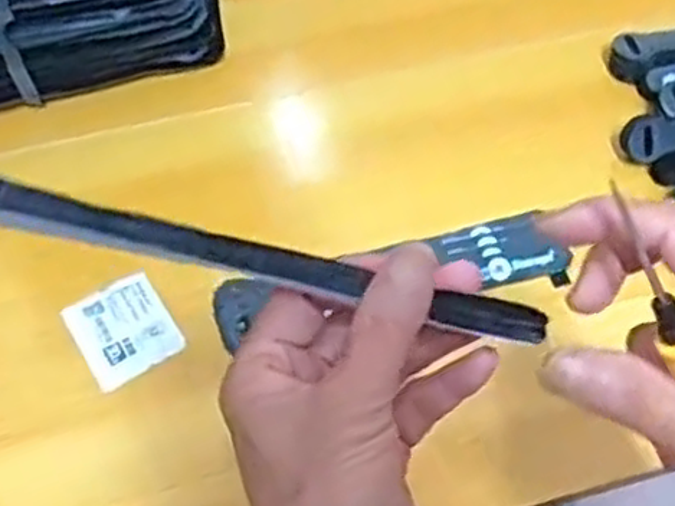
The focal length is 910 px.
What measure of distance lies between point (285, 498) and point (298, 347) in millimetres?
57

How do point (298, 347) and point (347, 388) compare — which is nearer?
point (347, 388)

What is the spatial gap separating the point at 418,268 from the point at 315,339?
5.0cm

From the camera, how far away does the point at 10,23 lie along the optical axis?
0.54m

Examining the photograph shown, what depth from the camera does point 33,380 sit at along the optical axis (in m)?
0.50

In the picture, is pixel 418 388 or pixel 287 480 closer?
pixel 287 480

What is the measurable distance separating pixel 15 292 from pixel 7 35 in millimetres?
150

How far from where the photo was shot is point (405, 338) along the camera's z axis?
0.887ft

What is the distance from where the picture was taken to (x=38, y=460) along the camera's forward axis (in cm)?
47.3

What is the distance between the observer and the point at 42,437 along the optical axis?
48.1 centimetres

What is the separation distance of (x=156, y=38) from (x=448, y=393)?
0.36 m

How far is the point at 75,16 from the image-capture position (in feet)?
1.81

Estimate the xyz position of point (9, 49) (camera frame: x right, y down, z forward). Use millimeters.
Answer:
(-193, -120, 551)

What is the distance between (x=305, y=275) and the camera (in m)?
0.29

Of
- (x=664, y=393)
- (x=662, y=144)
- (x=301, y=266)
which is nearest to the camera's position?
(x=664, y=393)

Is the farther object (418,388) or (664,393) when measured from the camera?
(418,388)

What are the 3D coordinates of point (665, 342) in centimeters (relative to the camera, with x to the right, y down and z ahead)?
(10.4, 2.9, 28.1)

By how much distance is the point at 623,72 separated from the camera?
58.7 cm

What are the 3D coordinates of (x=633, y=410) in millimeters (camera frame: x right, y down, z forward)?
(86, 46, 260)

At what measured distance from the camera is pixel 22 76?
22.47 inches

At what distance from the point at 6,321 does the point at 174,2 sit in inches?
8.35

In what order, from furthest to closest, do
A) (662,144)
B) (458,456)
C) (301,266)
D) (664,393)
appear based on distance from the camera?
(662,144)
(458,456)
(301,266)
(664,393)

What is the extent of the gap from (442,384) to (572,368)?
0.05 meters
